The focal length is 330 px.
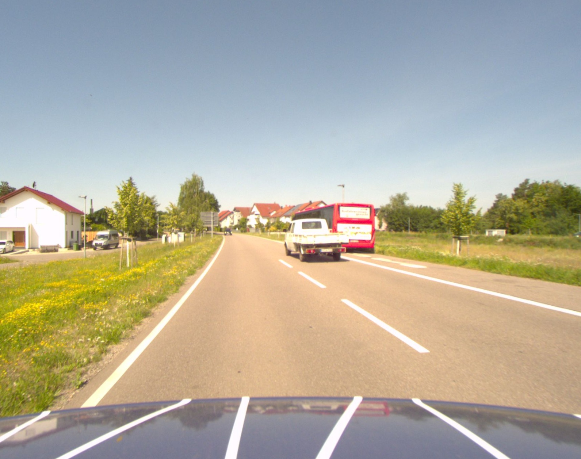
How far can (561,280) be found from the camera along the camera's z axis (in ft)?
34.8

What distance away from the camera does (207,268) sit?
14.1 metres

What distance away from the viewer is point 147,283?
976 cm

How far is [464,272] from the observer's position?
43.3ft

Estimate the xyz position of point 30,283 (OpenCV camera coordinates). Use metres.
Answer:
(-10.36, 2.13, 11.93)

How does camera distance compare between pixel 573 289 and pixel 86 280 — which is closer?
pixel 573 289

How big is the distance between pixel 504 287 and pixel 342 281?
414 cm

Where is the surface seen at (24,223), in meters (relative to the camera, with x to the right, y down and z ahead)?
(-34.23, -0.78, 38.41)

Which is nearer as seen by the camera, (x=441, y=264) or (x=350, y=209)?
(x=441, y=264)

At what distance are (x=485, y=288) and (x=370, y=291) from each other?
315 centimetres

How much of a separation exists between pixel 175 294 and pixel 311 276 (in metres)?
4.78

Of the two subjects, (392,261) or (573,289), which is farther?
(392,261)

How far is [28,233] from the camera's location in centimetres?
3860

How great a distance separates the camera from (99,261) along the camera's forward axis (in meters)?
21.3

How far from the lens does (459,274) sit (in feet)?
41.1

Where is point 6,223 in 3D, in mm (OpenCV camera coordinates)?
(-36112, -745, 37638)

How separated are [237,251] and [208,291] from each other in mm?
14889

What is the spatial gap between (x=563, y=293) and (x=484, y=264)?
472 centimetres

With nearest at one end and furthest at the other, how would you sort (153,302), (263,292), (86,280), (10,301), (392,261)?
(153,302) → (263,292) → (10,301) → (86,280) → (392,261)

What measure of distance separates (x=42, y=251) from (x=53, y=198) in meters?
12.1

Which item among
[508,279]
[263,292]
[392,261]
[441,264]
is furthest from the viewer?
[392,261]

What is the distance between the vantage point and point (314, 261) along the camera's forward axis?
1597cm

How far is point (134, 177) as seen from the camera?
6755 cm
